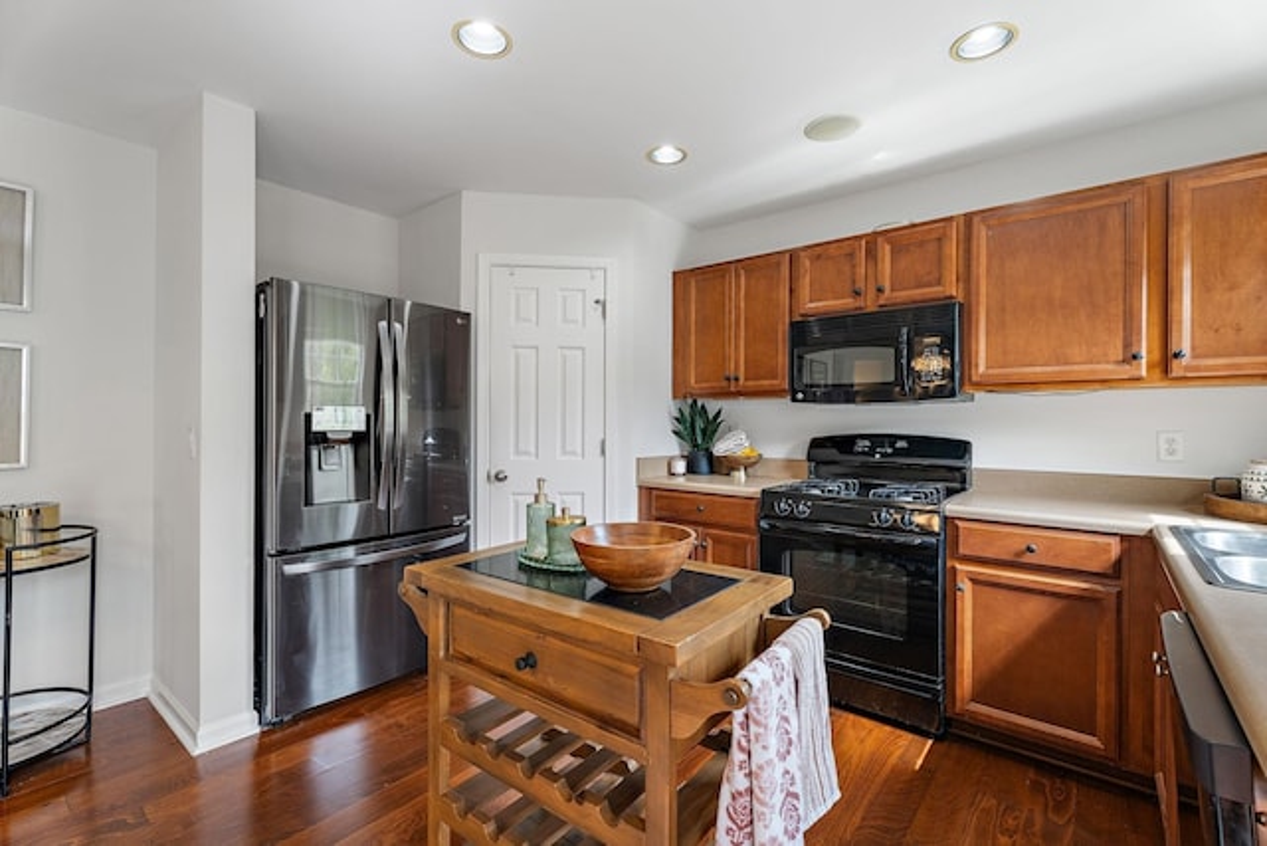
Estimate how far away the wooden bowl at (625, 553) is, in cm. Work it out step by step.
Endpoints: (573, 547), (696, 541)
Actual size ≈ 26.2 cm
Size in the image = √((696 - 573)² + (547 - 541)²) = 123 px
Focal length ≈ 600 px
Depth = focal length · actual size / size in the image = 600 · 26.2 / 123 = 127.8 cm
